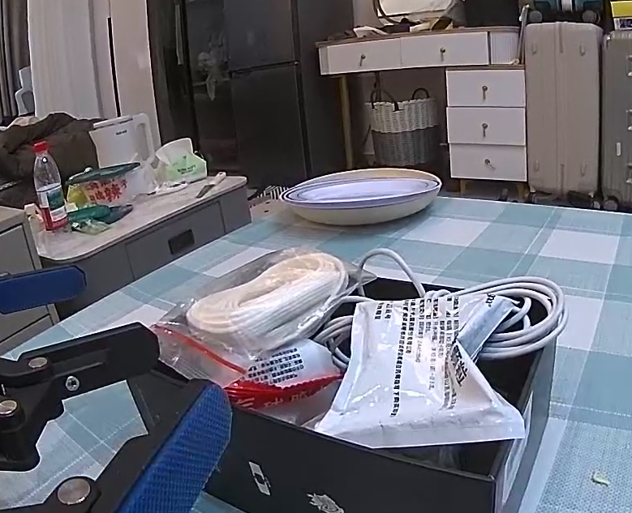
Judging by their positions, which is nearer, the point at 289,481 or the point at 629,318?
the point at 289,481

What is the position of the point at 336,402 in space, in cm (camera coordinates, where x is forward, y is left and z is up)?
(17.9, -0.6, -5.4)

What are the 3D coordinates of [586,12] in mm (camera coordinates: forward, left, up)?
(1553, -995, 964)

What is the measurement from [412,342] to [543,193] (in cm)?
194.6

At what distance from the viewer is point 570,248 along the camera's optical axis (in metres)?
0.44

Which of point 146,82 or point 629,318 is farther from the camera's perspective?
point 146,82

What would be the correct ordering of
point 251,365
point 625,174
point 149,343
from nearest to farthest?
point 149,343, point 251,365, point 625,174

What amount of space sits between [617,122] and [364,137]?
4.289 feet

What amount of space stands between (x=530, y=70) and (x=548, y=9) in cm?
27.0

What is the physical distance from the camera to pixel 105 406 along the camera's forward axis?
311mm

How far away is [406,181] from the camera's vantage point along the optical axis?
65.1cm

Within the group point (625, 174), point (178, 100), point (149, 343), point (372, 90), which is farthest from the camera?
point (178, 100)

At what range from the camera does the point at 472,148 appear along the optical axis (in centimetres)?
200.9

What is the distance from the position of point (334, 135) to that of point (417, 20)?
2.427 feet

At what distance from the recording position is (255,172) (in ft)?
9.03

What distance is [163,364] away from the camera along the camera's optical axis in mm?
230

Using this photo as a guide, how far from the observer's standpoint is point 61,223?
1.04 metres

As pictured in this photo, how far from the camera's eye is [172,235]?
1.14 meters

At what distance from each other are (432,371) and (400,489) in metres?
0.05

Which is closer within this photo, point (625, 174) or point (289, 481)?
point (289, 481)

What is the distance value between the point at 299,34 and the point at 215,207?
1408 mm

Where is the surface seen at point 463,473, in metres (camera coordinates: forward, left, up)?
(0.131, -0.040, -0.064)

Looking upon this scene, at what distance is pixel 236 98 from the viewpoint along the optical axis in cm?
264.3
